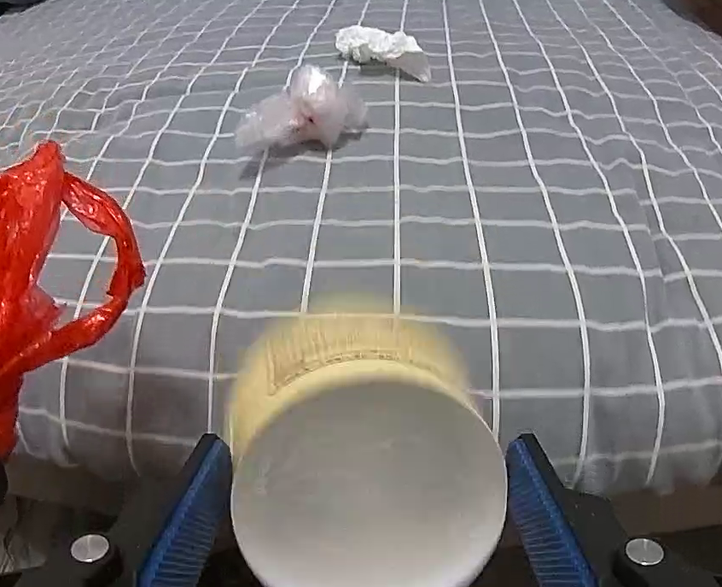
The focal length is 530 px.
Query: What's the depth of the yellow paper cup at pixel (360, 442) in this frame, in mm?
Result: about 94mm
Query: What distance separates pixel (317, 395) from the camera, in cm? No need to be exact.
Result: about 9cm
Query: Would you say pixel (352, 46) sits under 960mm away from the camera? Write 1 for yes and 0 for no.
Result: 1
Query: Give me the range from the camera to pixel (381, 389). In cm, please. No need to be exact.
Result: about 9cm
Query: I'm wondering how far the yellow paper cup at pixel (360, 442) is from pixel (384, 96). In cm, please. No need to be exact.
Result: about 38cm
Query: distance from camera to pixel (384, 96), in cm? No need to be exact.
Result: about 42cm
